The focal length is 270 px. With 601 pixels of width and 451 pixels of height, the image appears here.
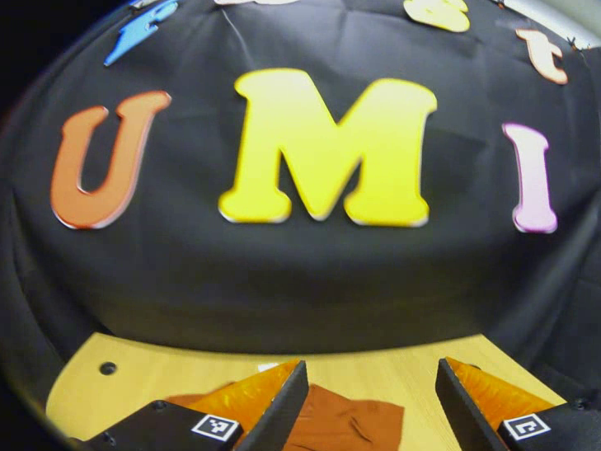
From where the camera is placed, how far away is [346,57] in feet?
1.456

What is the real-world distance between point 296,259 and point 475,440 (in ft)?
1.509

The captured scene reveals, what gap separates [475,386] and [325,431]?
38.8 centimetres

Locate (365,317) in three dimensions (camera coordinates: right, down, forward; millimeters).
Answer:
(140, 235, 548)

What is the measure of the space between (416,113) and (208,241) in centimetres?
50.4

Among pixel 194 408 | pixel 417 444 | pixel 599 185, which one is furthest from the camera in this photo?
pixel 599 185

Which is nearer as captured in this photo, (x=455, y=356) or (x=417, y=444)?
(x=417, y=444)

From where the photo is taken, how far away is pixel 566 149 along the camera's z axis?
0.485 metres

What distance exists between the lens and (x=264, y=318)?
0.542 metres

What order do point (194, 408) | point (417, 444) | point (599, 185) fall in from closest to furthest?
point (194, 408) < point (417, 444) < point (599, 185)

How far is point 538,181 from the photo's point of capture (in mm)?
494

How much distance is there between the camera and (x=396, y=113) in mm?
463

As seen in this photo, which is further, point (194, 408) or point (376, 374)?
point (376, 374)

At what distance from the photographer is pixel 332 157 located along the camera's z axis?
1.559 ft

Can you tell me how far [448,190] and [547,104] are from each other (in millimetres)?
560

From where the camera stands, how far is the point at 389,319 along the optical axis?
0.552m

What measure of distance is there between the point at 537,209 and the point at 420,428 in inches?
27.42

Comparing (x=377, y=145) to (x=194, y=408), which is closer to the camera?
(x=194, y=408)

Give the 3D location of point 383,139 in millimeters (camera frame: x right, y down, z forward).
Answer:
(150, -193, 471)

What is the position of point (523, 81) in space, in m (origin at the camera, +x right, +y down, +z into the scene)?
(0.581, -0.530, 0.452)

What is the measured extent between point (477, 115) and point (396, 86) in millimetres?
218

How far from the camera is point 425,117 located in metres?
0.467

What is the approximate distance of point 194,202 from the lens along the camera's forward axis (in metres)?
0.484
